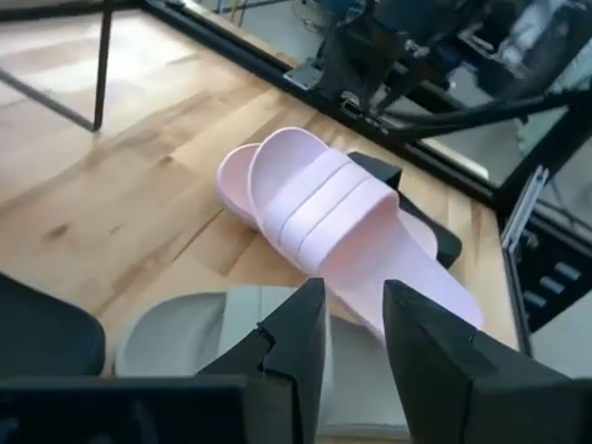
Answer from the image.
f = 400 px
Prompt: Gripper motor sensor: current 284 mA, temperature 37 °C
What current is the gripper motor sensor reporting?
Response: 284 mA

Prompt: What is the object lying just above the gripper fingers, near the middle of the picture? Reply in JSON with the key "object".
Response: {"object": "pink slide sandal"}

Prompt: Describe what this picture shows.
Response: A black gripper is over a wood-grain surface where pale pink slide sandals lie beside a grey one, with dark frame rails and equipment behind them.

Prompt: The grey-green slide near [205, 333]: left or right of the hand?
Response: That's left.

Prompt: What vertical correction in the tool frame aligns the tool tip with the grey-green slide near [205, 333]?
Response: Approximately 11.2 cm down.

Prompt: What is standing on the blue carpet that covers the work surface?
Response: The work surface isn't covered in blue carpet; it has a light wood-grain look.

